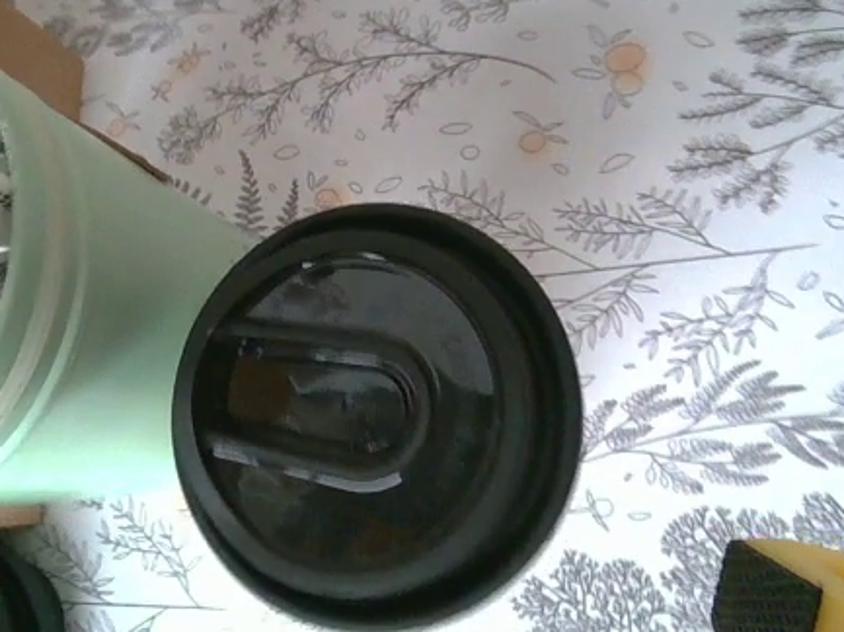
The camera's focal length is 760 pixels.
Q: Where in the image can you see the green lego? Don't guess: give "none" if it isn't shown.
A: none
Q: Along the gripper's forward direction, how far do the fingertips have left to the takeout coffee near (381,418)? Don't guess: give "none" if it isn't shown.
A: 5.4 centimetres
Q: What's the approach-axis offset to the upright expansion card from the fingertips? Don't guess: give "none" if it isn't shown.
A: none
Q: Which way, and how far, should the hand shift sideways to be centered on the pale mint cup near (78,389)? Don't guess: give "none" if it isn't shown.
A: 5.5 centimetres to the left
